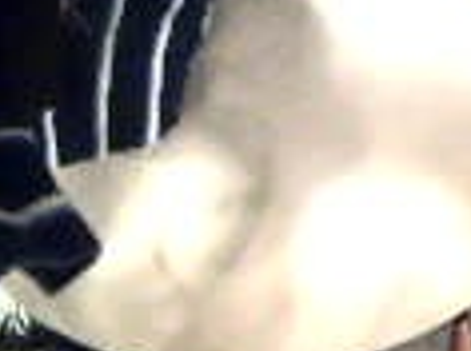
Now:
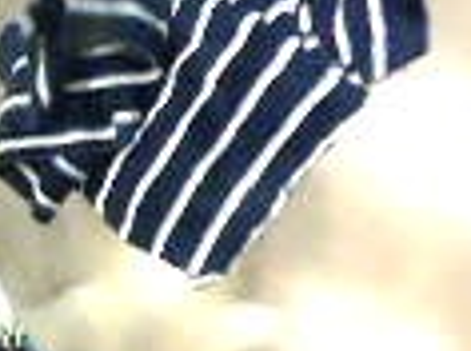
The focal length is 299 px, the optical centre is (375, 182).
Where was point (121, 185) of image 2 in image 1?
moved
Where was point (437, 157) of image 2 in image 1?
out of view
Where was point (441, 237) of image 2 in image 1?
[411, 25]
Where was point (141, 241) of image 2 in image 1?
moved
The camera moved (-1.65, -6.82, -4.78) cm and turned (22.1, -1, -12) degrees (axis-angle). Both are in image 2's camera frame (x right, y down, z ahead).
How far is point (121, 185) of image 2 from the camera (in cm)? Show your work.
Same point in image 1: it moved, so can't triangulate
Depth by eye ≈ 16.3 cm
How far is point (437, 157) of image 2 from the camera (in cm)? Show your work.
Same point in image 1: out of view, so can't triangulate
Depth by eye ≈ 24.7 cm
